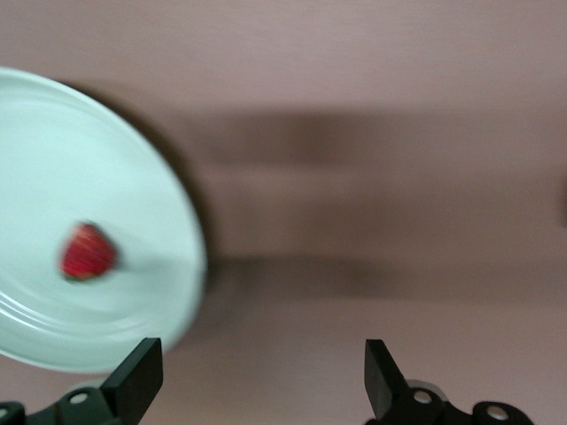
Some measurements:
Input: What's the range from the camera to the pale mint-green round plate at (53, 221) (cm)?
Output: 22.3 centimeters
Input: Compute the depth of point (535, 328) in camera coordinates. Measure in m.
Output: 0.233 meters
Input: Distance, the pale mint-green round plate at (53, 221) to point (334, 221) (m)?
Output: 0.183 meters
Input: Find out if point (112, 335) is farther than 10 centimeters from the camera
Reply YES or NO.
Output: YES
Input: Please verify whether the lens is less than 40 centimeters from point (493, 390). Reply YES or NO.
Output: YES
